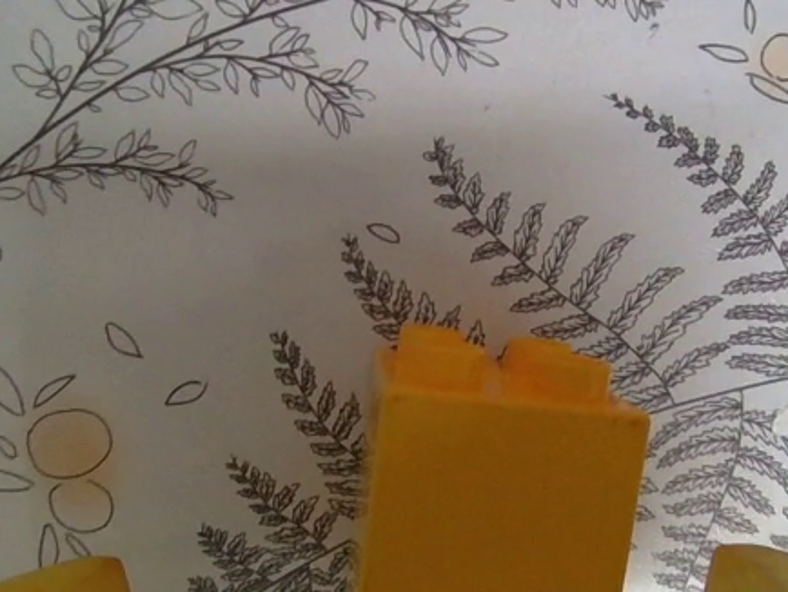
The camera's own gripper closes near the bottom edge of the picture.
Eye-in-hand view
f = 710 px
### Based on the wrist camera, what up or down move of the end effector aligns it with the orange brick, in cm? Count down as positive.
-1.2

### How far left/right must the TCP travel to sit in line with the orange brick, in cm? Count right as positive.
+0.9

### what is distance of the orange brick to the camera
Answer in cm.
8.9

